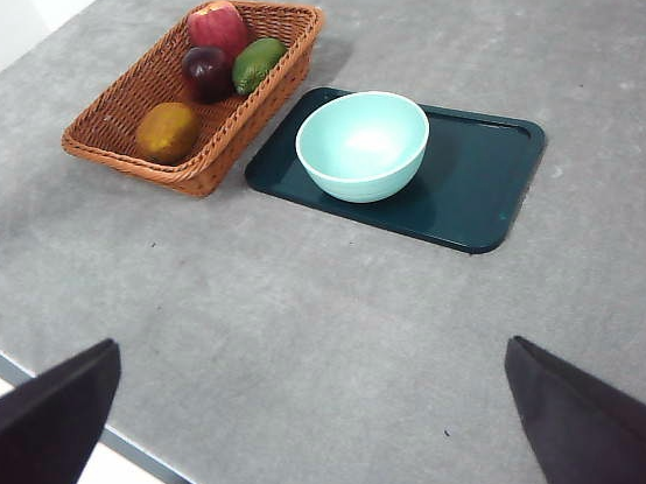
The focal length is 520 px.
- The wicker basket at (117, 137) closer than 0.5m to the lens?
- no
- What's the distance to the red apple at (217, 28) from the camera position? Tell me briefly.
- Looking through the camera, the red apple at (217, 28) is about 0.613m away.
- Is the dark purple fruit at (209, 68) in front of point (121, 274), as seen from the camera?
- no
